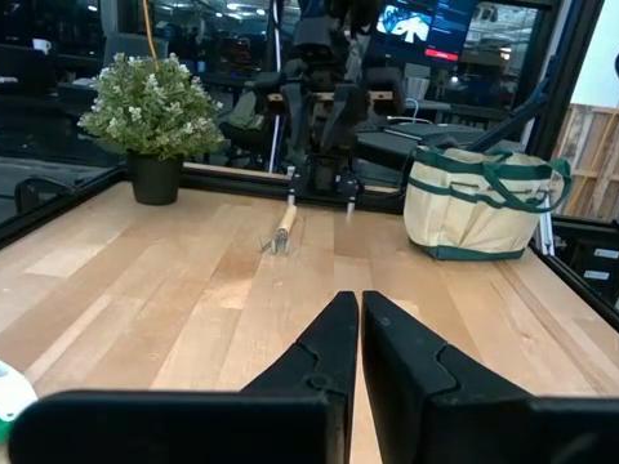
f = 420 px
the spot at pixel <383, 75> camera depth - 0.506 meters
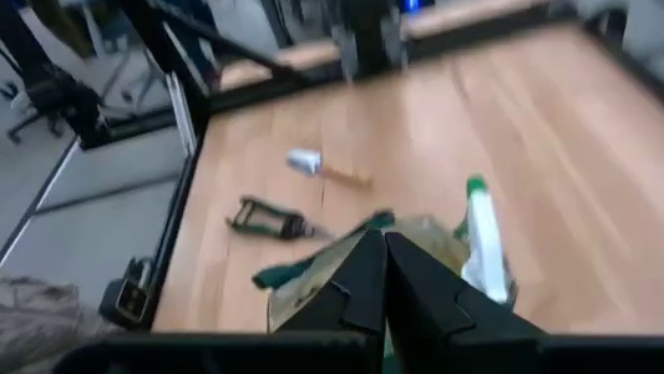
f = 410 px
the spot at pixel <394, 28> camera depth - 0.713 meters
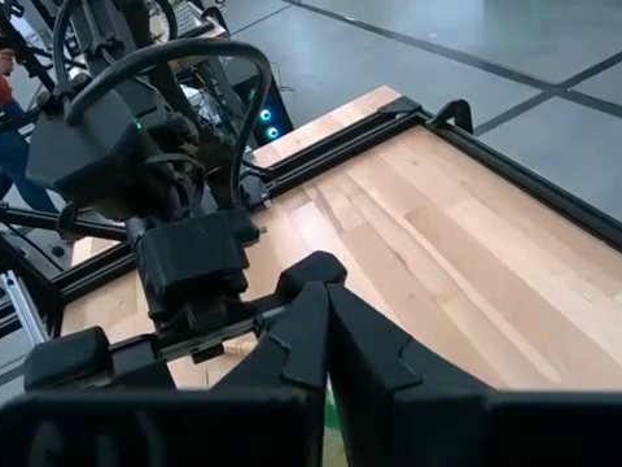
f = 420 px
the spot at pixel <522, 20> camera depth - 2.676 meters
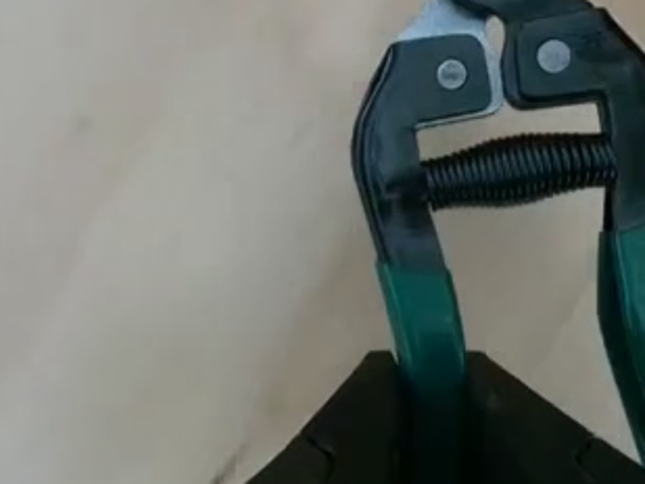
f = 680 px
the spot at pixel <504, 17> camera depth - 0.097 meters
